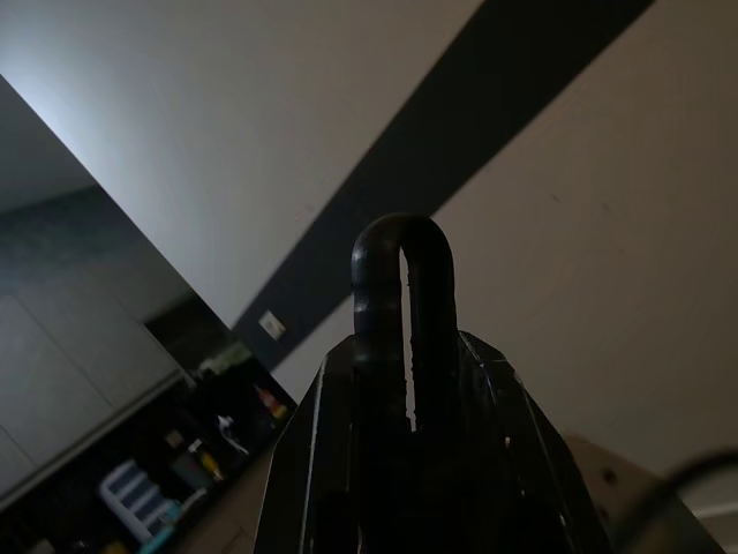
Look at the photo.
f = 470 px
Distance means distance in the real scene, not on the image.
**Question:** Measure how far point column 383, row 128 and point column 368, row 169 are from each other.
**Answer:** 0.099 meters

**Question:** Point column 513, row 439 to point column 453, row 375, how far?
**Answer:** 0.021 meters

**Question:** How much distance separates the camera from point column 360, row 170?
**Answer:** 1.074 meters

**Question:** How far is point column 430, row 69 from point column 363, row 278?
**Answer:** 0.911 meters

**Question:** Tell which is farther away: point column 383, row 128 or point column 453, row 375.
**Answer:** point column 383, row 128

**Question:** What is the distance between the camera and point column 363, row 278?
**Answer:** 0.095 meters

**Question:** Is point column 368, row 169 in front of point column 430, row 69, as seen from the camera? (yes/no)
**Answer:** no

